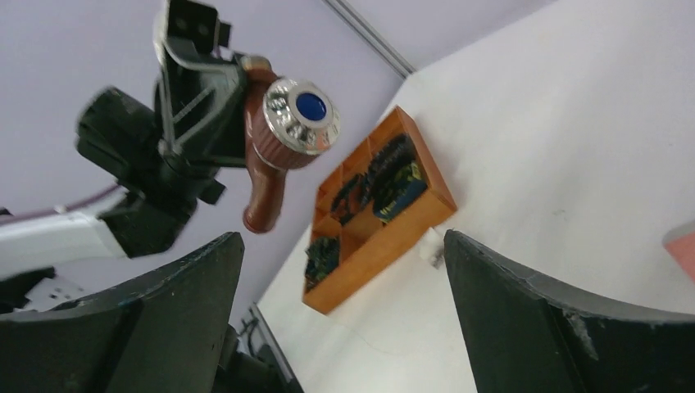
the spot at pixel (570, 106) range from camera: 0.394m
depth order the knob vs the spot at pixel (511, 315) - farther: The knob
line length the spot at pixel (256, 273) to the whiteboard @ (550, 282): Whiteboard not visible
